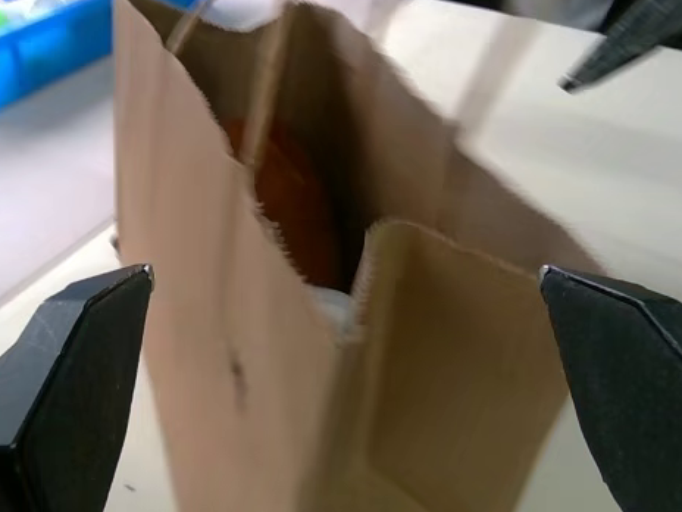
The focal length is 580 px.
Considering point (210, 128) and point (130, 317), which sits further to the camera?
point (210, 128)

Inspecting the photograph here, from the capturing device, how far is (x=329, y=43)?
0.803 feet

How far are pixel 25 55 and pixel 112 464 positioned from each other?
436mm

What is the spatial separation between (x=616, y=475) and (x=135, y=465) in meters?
0.190

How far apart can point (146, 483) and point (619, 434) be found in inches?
7.32

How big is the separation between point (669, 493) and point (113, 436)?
0.072 metres

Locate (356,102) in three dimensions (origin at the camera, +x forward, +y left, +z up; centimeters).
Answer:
(23.6, -0.6, 6.2)

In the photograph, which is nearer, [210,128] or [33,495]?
[33,495]

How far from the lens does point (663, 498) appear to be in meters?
0.073

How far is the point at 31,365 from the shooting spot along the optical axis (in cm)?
6.4

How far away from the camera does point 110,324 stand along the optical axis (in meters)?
0.079

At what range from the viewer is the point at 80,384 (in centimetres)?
6.8

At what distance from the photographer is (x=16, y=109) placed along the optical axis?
426 millimetres

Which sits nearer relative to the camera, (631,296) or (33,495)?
(33,495)

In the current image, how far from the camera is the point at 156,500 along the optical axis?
0.212m

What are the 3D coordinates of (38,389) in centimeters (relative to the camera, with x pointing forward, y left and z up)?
(6.1, 3.3, -1.5)

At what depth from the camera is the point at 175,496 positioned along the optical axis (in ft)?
0.701
